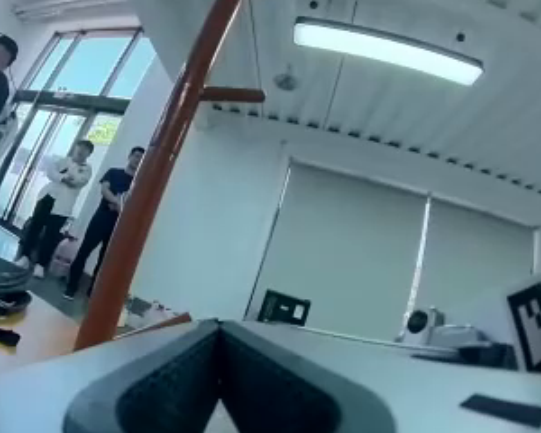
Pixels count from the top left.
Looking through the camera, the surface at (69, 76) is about 3.83 metres away.
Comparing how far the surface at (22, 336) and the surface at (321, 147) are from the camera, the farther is the surface at (321, 147).
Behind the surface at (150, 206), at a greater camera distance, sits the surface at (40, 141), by 3.33 metres.
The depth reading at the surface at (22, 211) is 3.32 metres.
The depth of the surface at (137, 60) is 3.84 metres.
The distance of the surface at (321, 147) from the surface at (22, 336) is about 3.11 metres.
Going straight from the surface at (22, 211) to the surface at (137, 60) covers 3.29 metres.
